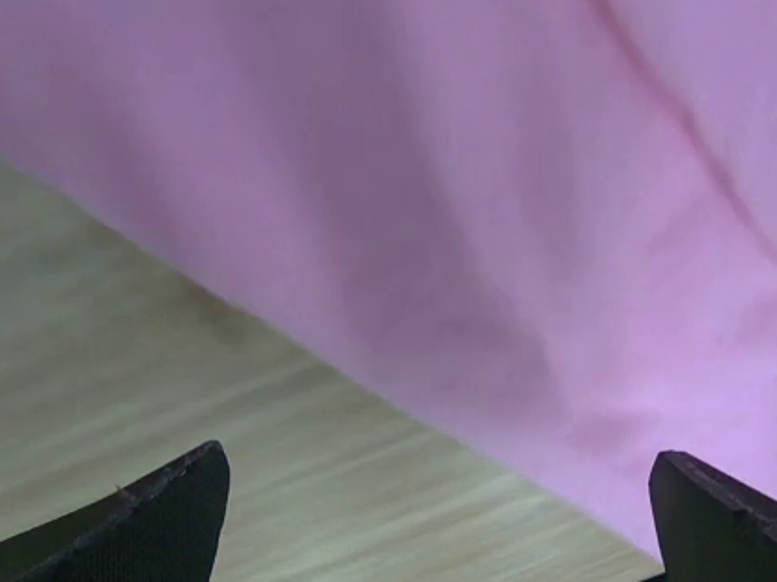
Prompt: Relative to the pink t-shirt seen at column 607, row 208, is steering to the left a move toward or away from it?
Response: away from

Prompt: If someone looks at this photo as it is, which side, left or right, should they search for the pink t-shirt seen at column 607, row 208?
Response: right

